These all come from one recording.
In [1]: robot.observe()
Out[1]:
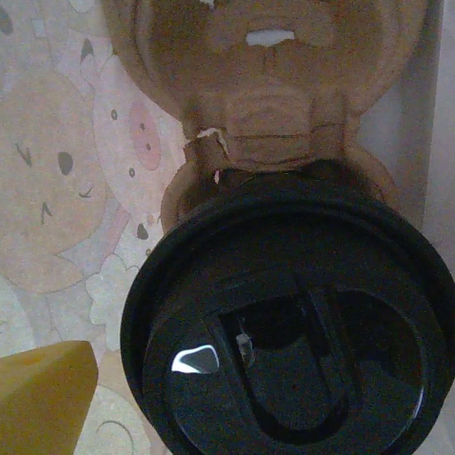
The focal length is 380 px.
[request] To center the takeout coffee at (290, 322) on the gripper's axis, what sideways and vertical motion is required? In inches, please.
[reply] Approximately 0.1 in right and 0.8 in up.
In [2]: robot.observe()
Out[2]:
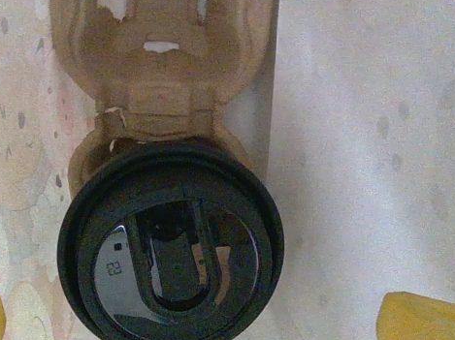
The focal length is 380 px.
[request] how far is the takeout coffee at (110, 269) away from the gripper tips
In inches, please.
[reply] The fingertips are 1.8 in from the takeout coffee at (110, 269).
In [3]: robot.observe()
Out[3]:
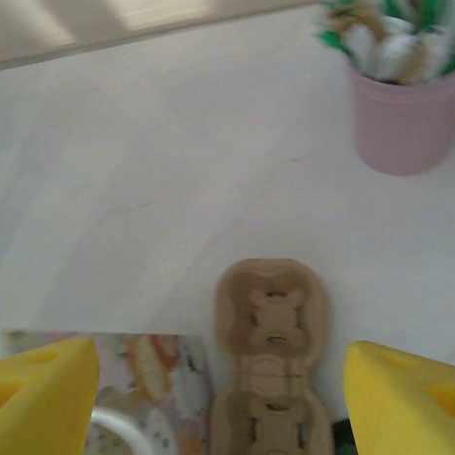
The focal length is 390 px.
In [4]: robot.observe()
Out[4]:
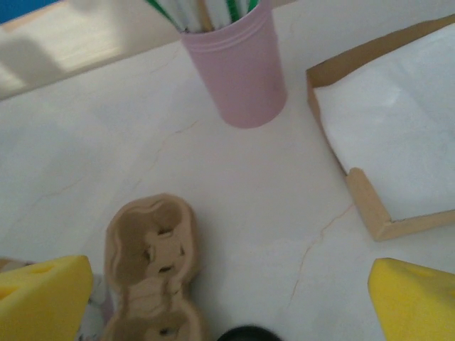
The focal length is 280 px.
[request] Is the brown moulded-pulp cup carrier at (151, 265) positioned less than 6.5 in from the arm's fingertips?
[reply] No.
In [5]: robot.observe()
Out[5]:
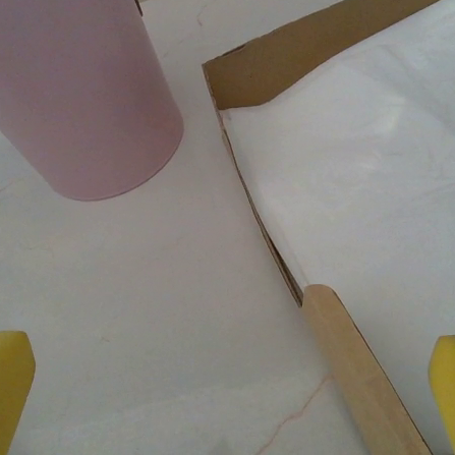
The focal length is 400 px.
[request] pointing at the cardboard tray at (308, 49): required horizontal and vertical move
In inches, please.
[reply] Correction is 1.8 in right and 2.0 in up.
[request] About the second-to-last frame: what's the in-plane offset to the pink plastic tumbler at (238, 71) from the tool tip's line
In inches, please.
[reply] 0.4 in right and 1.2 in up.
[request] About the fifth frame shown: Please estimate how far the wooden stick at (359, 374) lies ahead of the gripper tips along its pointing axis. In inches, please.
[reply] Roughly 0.6 in.
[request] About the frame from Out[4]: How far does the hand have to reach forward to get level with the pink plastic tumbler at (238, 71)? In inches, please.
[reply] That'd be 10.2 in.
